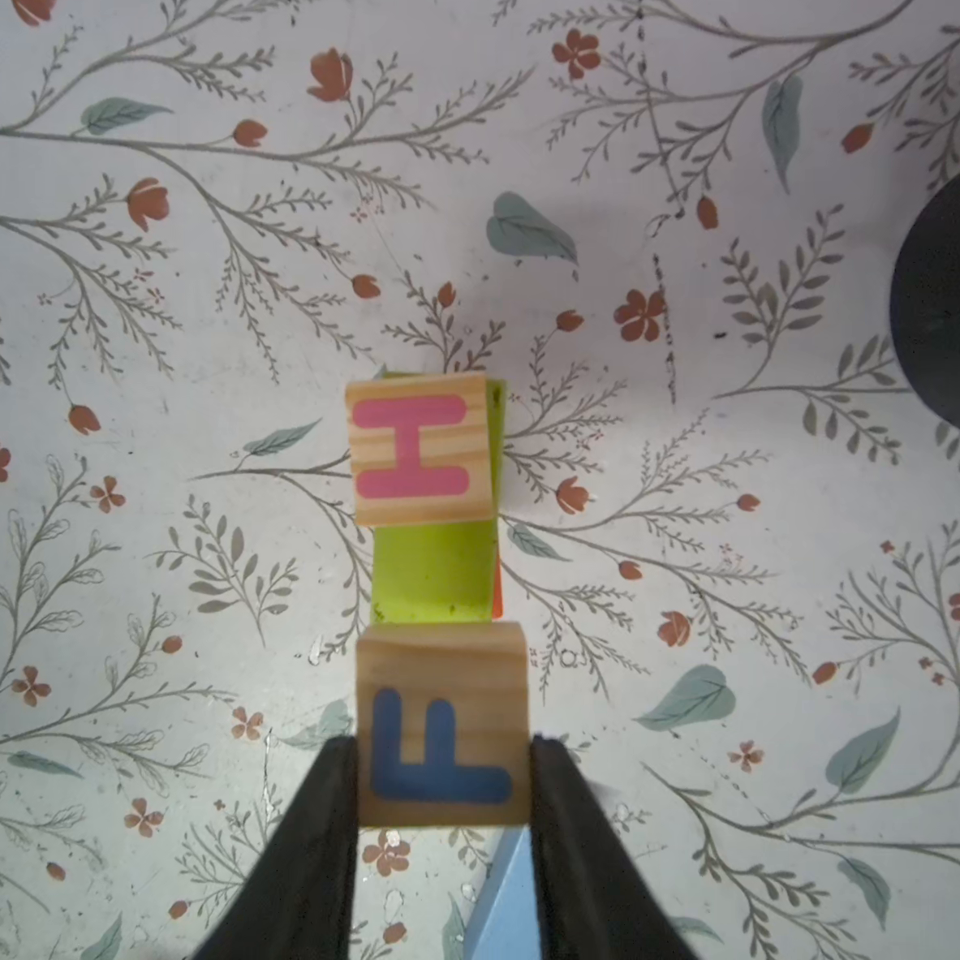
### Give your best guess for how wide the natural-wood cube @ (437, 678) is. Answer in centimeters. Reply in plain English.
The estimated width of the natural-wood cube @ (437, 678) is 2.8 centimetres.

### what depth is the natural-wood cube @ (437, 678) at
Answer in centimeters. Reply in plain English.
The natural-wood cube @ (437, 678) appears at a camera distance of 9.1 centimetres.

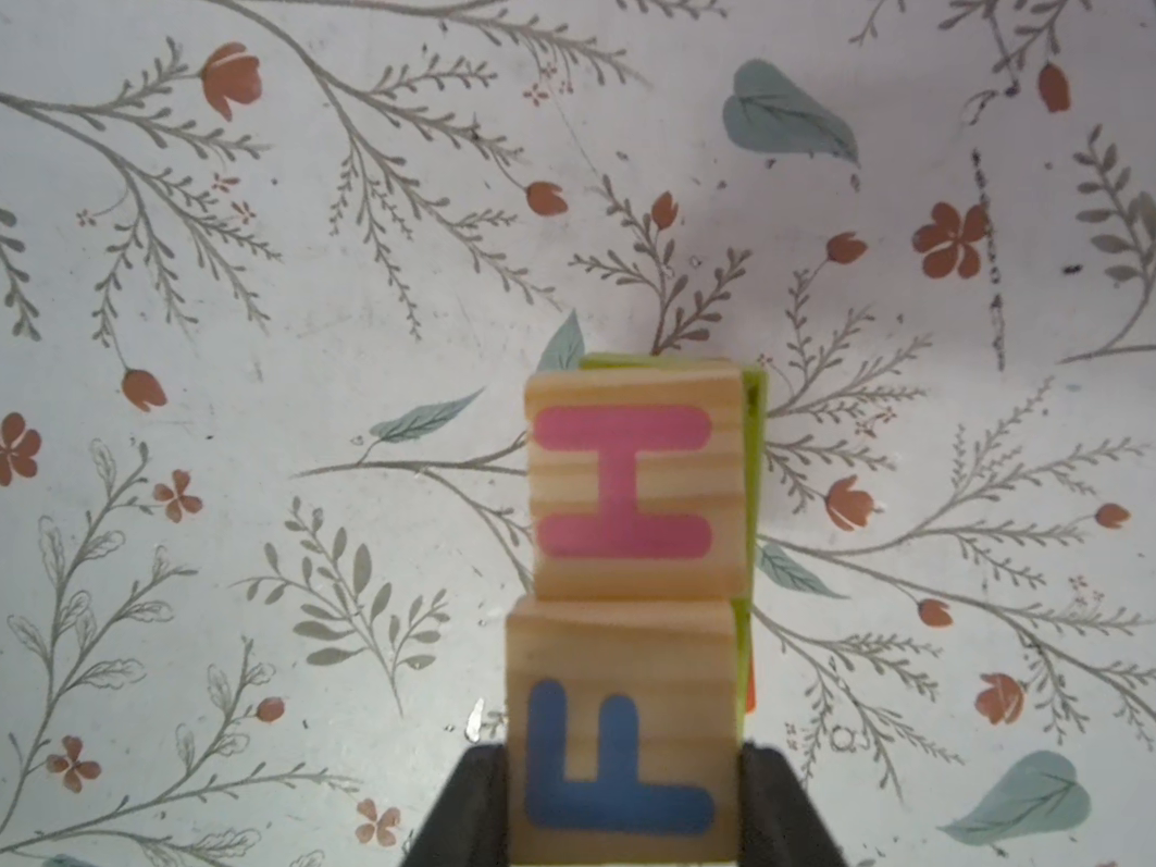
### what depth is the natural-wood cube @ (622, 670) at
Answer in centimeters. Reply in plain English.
The natural-wood cube @ (622, 670) appears at a camera distance of 9.1 centimetres.

